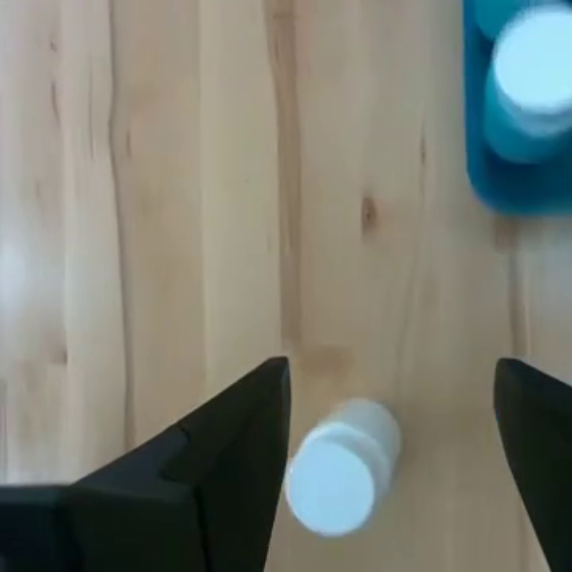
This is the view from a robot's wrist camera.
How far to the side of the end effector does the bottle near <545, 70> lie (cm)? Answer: 6.9 cm right
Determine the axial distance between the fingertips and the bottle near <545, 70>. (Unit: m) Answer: 0.128 m
